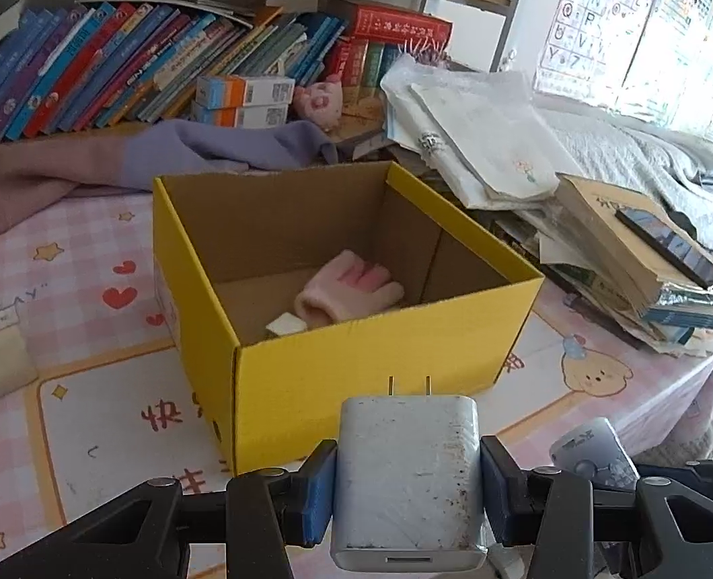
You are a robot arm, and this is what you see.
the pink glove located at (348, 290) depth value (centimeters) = 48
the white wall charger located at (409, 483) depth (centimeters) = 12
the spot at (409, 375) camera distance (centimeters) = 34
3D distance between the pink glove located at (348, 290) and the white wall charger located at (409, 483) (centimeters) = 37
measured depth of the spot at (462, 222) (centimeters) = 42
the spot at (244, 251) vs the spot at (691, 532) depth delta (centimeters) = 40
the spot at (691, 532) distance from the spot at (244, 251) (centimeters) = 44
